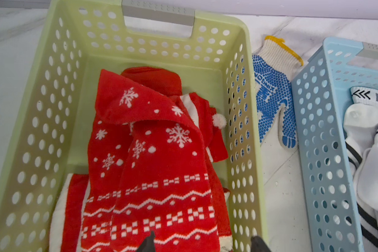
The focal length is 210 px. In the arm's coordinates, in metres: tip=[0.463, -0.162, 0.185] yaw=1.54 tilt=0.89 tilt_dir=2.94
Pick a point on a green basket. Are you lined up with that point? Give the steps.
Green basket: pixel (237, 83)
Going straight down, the gripper lands at: (187, 238)
Gap right in the picture ≈ 0.059 m
Gap up in the picture ≈ 0.159 m
Picture right, in the arm's axes = (cos(yaw), sin(yaw)) = (cos(1.54), sin(1.54)) = (0.031, 1.000)
Picture up, in the arm's axes = (-sin(yaw), cos(yaw)) = (-1.000, 0.031)
Move = gap right × picture right + gap up × picture up = 0.059 × (0.031, 1.000) + 0.159 × (-1.000, 0.031) = (-0.157, 0.064) m
New position = tip + move = (0.463, -0.162) + (-0.157, 0.064) = (0.306, -0.098) m
Length of the move = √((-0.157)² + 0.064²) = 0.170 m
Lined up (within 0.02 m)? 0.170 ≥ 0.02, so no
